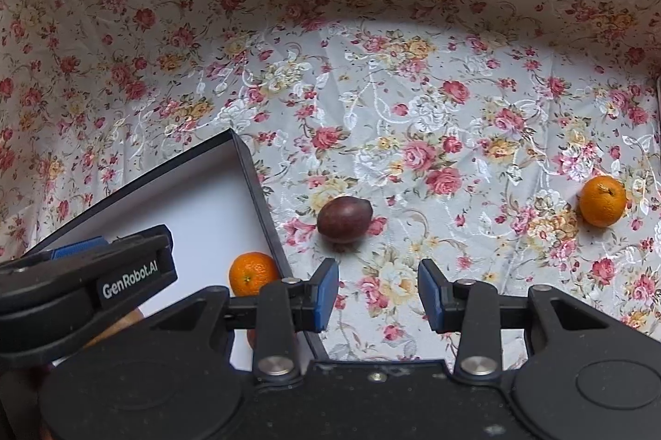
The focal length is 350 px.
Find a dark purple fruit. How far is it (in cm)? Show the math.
Position in the image: (345, 220)
Edge pixels: (321, 234), (371, 207)
Size in pixels = sqrt((371 - 321)**2 + (234 - 207)**2) = 57 px
Real size ~ 4.1 cm
Distance from the camera = focal length * real size / size in pixels = 350 * 4.1 / 57 = 25.2 cm
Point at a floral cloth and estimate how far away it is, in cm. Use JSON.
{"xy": [370, 17], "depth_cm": 34.5}
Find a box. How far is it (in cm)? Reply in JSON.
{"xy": [252, 175], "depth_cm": 25.8}
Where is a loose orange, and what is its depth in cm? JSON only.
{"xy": [602, 201], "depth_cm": 23.3}
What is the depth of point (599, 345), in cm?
5.5
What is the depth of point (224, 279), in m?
0.250
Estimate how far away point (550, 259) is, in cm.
25.0
